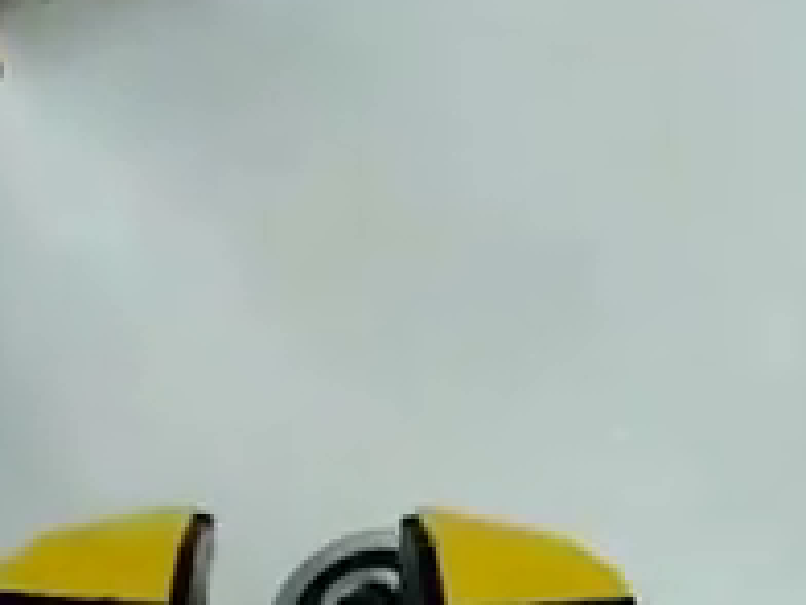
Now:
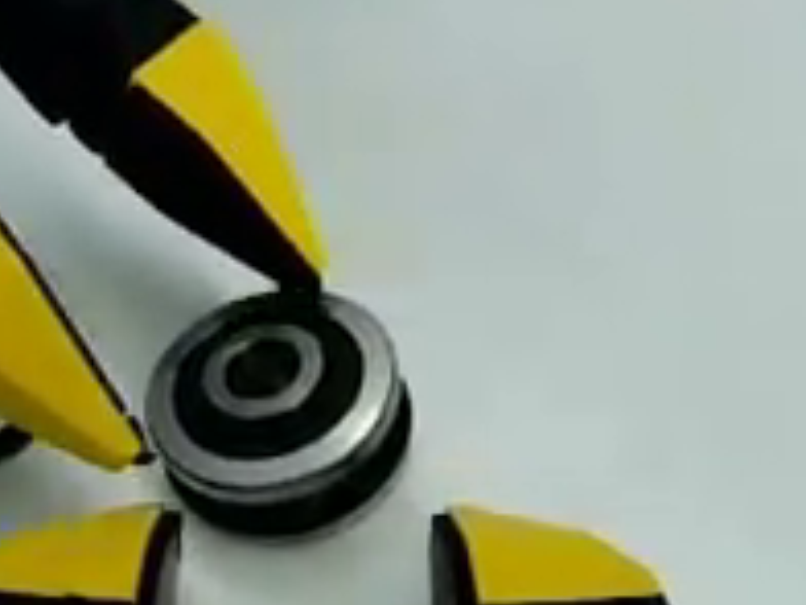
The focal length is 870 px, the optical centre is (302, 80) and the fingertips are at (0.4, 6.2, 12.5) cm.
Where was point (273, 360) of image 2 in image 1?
[374, 603]
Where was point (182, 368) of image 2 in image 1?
out of view
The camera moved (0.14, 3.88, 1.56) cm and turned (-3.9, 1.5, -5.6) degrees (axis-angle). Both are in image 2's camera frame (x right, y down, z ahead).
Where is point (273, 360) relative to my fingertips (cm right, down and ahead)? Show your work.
In image 1: (374, 603)
Lens distortion: too large to triangulate
Estimated depth ≈ 13.6 cm
Right of the camera = (x - centre x) · depth / focal length = (273 - 302) · 13.6 / 870 = -0.5 cm
Down from the camera = (y - centre y) · depth / focal length = (360 - 80) · 13.6 / 870 = 4.4 cm
Offset = (right, down, depth) - fingertips = (-0.5, 4.4, 13.6) - (0.4, 6.2, 12.5) = (-0.9, -1.8, 1.1) cm
If I closed now, would that point be between the fingertips? maybe
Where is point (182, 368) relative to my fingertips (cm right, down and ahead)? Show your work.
In image 1: out of view, so can't triangulate
Estimated depth ≈ 13.7 cm
Right of the camera ≈ -2.0 cm
Down from the camera ≈ 4.7 cm
Offset = (right, down, depth) - fingertips = (-2.0, 4.7, 13.7) - (0.4, 6.2, 12.5) = (-2.4, -1.5, 1.2) cm
If I closed now, would that point be between the fingertips? maybe
